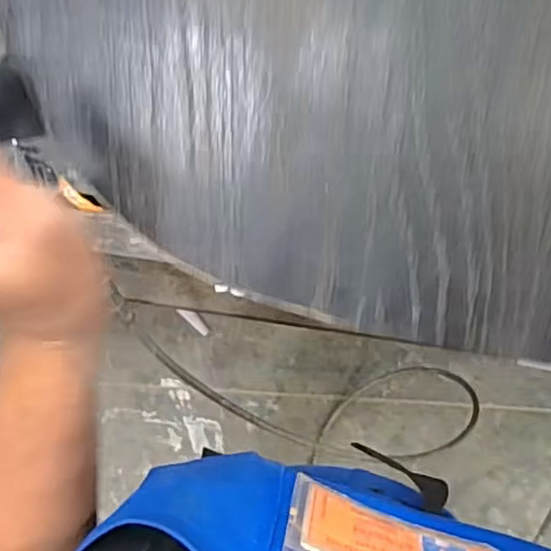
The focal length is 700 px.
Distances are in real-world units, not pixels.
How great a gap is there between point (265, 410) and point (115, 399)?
30.9 cm

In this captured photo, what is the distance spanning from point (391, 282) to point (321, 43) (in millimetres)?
109

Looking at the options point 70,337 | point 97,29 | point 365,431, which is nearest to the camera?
point 70,337

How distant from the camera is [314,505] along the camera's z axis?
29.9cm

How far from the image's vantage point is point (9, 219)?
24.1cm

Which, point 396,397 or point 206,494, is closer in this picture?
point 206,494

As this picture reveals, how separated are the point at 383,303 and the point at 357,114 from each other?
0.09 meters

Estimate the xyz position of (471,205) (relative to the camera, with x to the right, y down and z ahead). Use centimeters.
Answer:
(8.6, -3.0, 31.8)

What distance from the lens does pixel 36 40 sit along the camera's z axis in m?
0.32

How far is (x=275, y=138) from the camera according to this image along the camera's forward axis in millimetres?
320

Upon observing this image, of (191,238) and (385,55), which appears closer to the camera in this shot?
(385,55)

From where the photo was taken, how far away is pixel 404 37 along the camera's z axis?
302 millimetres

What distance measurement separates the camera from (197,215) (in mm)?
334

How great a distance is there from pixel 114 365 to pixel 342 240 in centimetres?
115.7

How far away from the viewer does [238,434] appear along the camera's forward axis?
4.632 ft

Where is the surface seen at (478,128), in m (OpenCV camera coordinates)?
(0.085, -0.061, 0.309)

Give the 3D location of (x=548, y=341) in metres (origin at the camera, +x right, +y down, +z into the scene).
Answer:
(0.125, 0.031, 0.326)

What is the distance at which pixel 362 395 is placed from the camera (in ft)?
4.61

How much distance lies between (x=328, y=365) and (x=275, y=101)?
1.16m

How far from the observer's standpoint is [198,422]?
54.92 inches

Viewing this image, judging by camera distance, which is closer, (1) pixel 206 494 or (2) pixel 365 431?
(1) pixel 206 494

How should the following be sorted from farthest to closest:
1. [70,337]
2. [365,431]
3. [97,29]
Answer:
1. [365,431]
2. [97,29]
3. [70,337]

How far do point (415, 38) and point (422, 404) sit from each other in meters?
1.19
